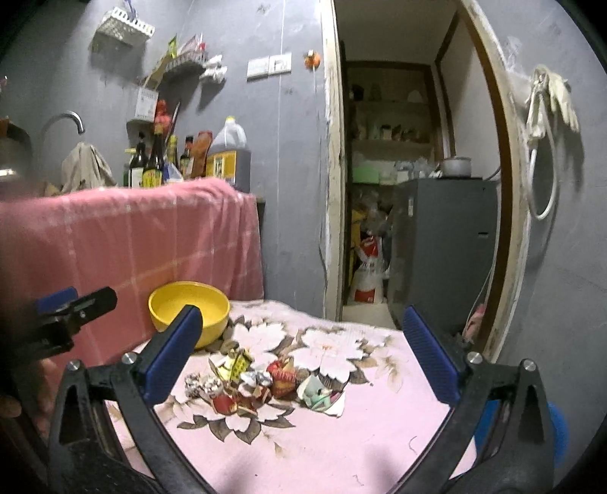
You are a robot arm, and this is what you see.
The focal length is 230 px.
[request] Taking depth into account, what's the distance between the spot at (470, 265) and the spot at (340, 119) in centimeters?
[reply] Around 93.2 centimeters.
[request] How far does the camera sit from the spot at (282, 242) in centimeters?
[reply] Around 76.6 centimeters.
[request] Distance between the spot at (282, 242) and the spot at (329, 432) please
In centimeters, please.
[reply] Around 62.6 centimeters.
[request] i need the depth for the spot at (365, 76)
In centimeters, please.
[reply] Around 170.1 centimeters.
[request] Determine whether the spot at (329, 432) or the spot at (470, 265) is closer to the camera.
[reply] The spot at (329, 432).
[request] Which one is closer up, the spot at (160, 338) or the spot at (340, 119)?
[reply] The spot at (160, 338).
